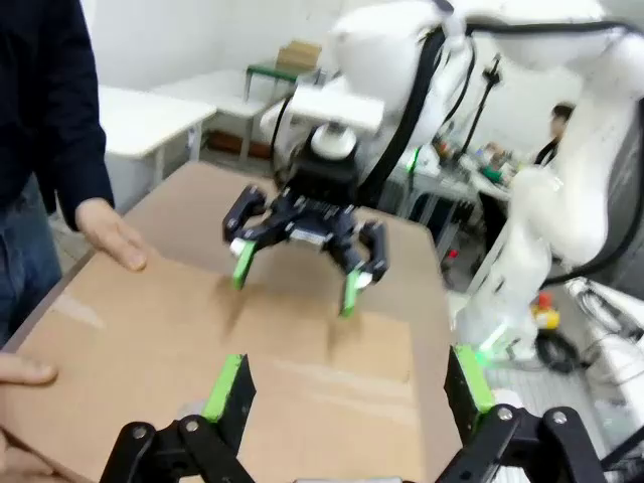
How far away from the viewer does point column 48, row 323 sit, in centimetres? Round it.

It's 25 centimetres away.

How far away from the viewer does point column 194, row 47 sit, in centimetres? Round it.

230 centimetres.

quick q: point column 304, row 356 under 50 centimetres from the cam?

Yes

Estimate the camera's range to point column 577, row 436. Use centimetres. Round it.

Somewhere near 7 centimetres.

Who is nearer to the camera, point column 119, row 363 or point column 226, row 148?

Pretty sure it's point column 119, row 363.

